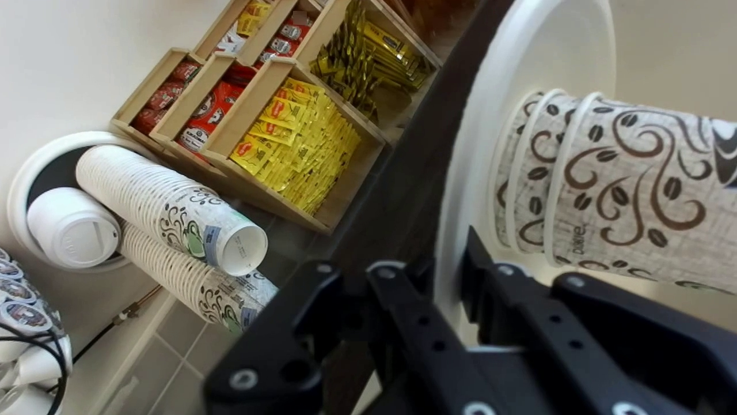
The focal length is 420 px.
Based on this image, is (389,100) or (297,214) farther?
(389,100)

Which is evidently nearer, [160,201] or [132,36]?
[160,201]

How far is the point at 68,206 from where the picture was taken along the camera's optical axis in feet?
1.877

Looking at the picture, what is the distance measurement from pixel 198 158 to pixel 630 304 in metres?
0.580

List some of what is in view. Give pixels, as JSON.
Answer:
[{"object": "white plate", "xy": [467, 150]}]

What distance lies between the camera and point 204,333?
66.4 cm

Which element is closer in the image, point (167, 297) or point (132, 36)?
point (132, 36)

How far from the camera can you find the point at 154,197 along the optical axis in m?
0.504

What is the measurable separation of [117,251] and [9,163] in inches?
7.14

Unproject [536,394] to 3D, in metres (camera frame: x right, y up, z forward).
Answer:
(0.033, -0.037, 0.084)

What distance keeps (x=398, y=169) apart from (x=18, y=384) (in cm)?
49.2

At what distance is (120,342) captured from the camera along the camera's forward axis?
69.3 centimetres

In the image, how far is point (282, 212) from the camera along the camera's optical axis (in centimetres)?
60.1

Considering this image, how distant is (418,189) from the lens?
0.786 ft

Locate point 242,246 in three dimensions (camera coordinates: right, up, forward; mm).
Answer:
(-141, -41, 463)

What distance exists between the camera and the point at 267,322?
4.02 inches

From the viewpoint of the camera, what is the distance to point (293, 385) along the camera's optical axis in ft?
0.280

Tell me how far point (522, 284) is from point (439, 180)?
12.2 cm
